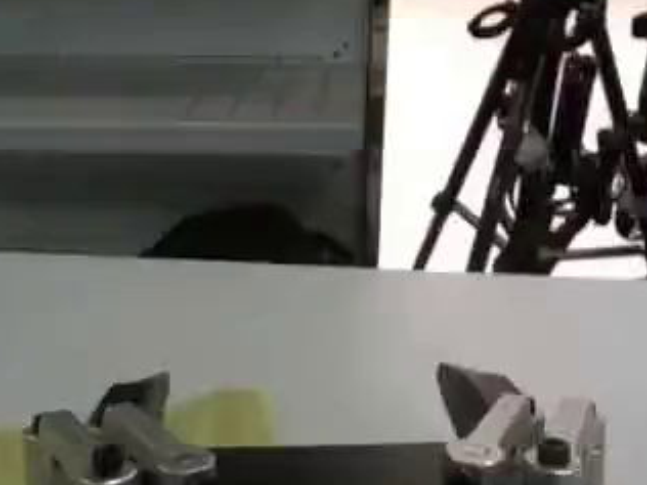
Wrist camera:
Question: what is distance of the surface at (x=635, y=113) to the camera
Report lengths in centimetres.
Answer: 96.4 cm or so.

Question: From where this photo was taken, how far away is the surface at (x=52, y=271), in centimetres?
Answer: Close to 38.4 cm.

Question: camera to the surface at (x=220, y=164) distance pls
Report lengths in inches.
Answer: About 47.0 in.

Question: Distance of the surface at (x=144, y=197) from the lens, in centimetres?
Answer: Its depth is about 122.8 cm.

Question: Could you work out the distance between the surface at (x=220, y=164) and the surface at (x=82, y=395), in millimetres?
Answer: 933 mm or so.

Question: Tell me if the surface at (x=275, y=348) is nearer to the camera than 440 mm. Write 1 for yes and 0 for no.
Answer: 1

